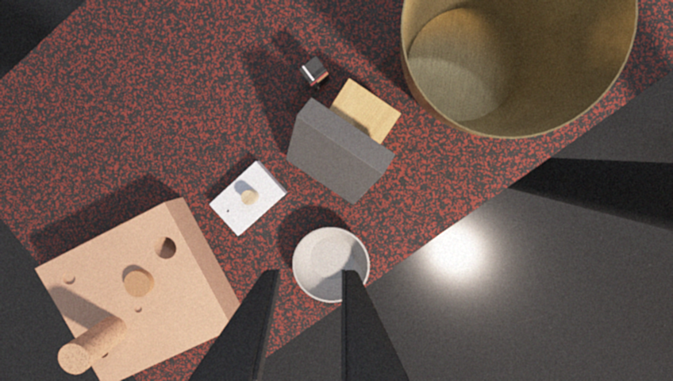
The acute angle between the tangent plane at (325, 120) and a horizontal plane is 31 deg.
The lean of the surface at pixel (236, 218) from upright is 90 deg.
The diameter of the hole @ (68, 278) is 0.7 in.
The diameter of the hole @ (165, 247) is 1.1 in.
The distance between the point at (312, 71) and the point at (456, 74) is 6.9 in.
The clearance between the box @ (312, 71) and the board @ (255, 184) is 4.4 in.
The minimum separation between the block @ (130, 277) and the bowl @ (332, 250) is 3.7 in.
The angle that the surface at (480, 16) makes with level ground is 0 deg.
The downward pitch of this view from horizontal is 82 deg.
